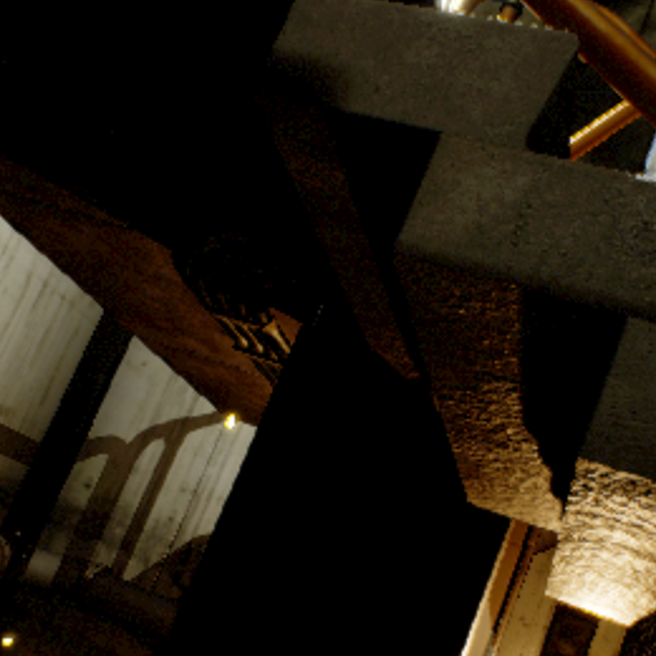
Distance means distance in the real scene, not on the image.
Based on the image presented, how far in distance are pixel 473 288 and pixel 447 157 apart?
233 millimetres

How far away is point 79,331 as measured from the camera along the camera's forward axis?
11.8 metres

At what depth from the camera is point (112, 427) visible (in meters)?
11.6

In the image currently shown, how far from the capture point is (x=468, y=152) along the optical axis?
146cm

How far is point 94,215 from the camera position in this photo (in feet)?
13.7

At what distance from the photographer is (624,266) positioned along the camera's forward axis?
1.30 metres

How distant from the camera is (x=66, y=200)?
4129mm

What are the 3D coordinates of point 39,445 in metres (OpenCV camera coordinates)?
(-4.11, 1.76, 11.49)

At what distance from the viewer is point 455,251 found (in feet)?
4.54

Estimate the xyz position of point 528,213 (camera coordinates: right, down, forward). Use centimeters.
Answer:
(33, -17, 138)

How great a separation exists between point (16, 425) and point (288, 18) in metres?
10.4

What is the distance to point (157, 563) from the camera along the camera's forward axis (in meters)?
10.6

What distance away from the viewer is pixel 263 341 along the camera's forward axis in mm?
4788

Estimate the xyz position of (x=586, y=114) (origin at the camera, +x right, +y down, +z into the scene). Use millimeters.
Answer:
(1364, -1064, 4481)
